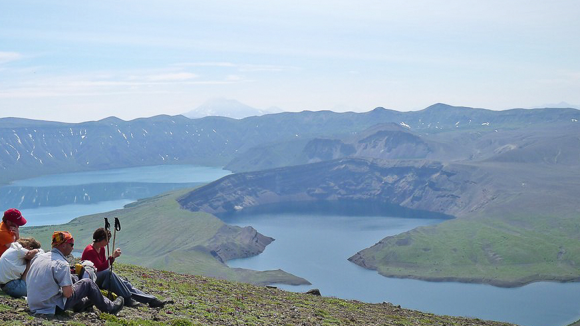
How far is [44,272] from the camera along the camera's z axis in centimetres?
1414

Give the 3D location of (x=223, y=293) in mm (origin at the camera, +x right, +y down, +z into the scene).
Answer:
(-3121, 6066, 25755)

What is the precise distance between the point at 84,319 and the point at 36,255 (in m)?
2.35

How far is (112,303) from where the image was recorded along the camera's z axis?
626 inches

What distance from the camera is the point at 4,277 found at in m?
16.1

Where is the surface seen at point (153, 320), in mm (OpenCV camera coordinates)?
(-4055, 4668, 16325)

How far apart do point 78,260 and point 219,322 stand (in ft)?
17.0

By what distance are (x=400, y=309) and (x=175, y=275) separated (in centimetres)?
1260

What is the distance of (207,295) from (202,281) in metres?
5.13

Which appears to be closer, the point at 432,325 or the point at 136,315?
the point at 136,315

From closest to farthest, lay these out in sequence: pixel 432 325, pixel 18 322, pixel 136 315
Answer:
pixel 18 322 < pixel 136 315 < pixel 432 325

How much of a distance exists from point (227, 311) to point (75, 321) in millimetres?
7069

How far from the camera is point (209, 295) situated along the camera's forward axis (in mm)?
23855

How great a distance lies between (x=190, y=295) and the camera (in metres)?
22.7

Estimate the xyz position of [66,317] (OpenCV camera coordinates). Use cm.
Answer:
(-598, 415, 1470)

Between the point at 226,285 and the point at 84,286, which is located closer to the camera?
the point at 84,286

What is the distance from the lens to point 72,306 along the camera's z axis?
15010mm

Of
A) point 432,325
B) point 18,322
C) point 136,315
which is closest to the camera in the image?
point 18,322

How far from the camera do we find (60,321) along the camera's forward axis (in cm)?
1434

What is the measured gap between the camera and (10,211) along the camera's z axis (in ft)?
51.1

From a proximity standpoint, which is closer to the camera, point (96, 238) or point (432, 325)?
point (96, 238)

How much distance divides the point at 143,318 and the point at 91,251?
2.53 meters
